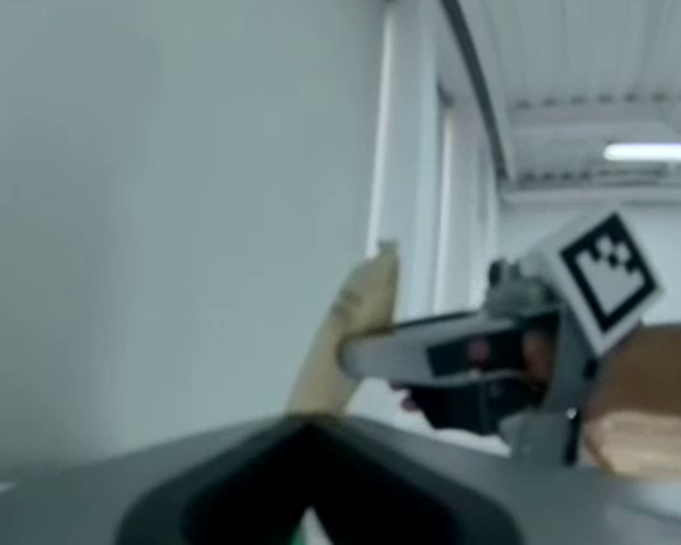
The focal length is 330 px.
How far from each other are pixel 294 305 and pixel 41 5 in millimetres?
808

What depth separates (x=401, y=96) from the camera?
1.258 m

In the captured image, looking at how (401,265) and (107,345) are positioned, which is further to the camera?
(401,265)

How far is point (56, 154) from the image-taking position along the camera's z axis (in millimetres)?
356

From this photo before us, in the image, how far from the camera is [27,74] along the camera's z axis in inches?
11.73

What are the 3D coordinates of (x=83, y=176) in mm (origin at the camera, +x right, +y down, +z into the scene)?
(-374, -138, 395)

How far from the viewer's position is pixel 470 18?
1.539 m

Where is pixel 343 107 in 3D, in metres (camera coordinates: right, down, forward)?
(0.019, -0.543, 1.032)

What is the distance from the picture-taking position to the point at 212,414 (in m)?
0.639

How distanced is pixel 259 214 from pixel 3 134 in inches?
20.12

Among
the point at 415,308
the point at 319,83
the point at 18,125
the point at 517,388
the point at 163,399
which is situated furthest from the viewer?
the point at 415,308

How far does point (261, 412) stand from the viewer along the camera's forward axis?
77.0 cm

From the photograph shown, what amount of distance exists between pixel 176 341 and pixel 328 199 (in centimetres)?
60.1

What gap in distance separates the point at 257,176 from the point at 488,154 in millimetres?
2919

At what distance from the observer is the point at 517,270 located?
210 millimetres

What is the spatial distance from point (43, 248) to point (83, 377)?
0.665ft

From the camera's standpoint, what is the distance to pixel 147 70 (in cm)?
45.9

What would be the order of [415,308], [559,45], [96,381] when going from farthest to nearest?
[559,45] → [415,308] → [96,381]

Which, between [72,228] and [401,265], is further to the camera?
[401,265]

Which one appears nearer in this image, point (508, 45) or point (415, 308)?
point (415, 308)

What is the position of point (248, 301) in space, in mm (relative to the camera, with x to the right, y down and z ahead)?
(-202, 65, 717)

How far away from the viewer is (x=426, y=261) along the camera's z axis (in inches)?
49.56

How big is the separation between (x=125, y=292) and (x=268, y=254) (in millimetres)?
348
